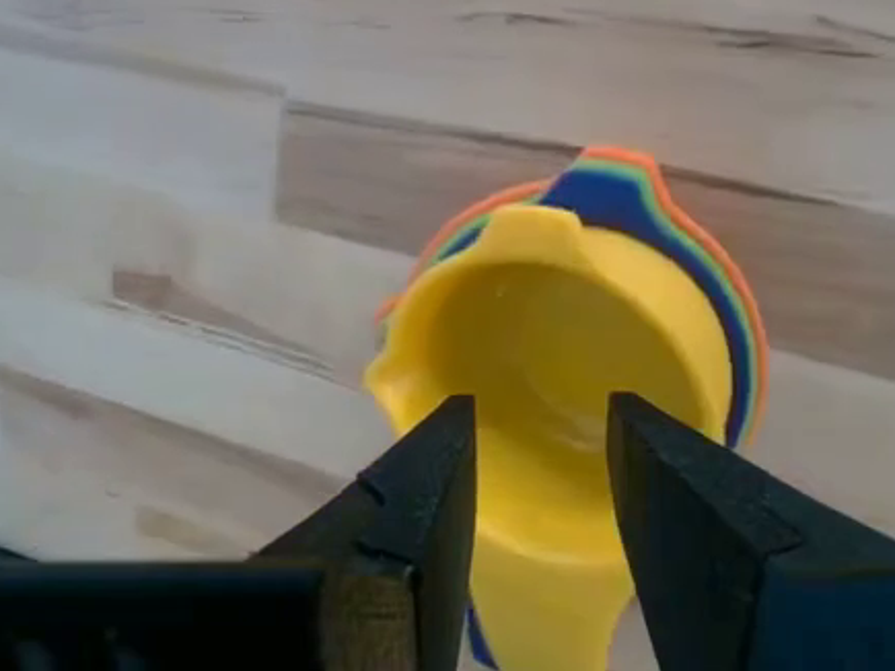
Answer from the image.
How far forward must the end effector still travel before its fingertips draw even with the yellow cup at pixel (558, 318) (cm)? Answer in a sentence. The approach depth from the fingertips to the yellow cup at pixel (558, 318) is about 5.0 cm.
